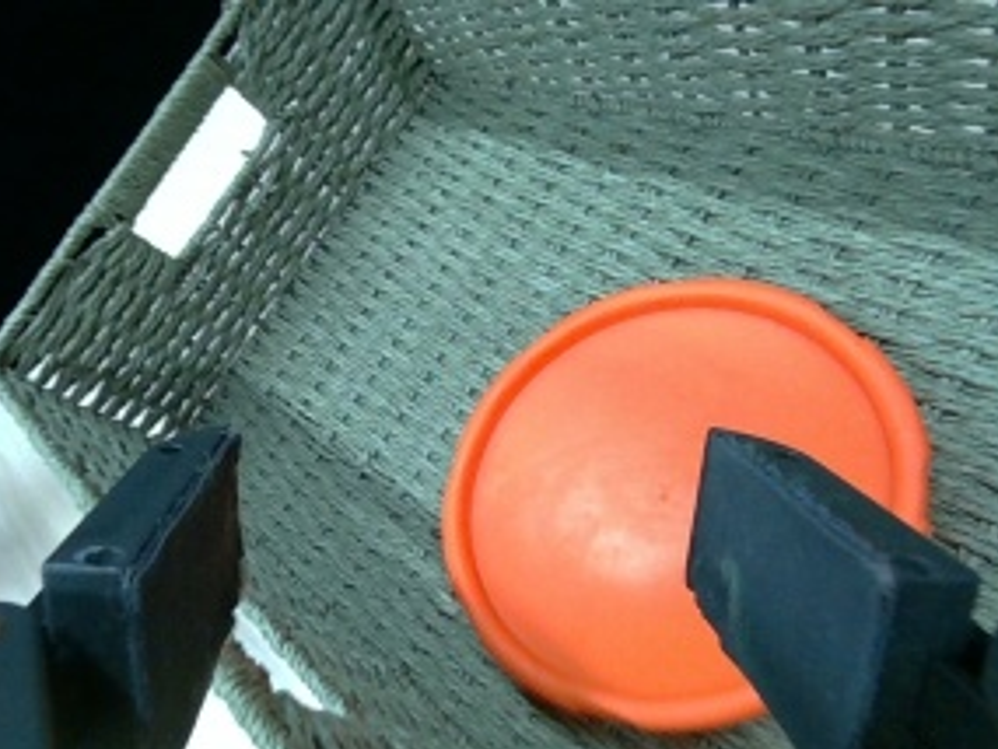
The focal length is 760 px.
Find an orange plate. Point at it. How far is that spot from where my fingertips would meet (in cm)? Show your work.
Where the fingertips would meet: at (451, 464), depth ~ 11.2 cm
Orange plate: at (698, 355), depth ~ 25.3 cm
Ahead = object depth - fingertip depth = 25.3 - 11.2 = 14.1 cm
Right of the fingertips ~ 9.3 cm
Down from the fingertips ~ -2.8 cm
Straight-line distance = sqrt(ahead**2 + right**2 + down**2) = sqrt(14.1**2 + 9.3**2 + (-2.8)**2) = 17.1 cm
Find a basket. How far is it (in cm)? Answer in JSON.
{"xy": [530, 155], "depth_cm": 35.3}
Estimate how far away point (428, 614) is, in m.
0.291
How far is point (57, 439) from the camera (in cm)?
28.6
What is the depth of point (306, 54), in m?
0.359
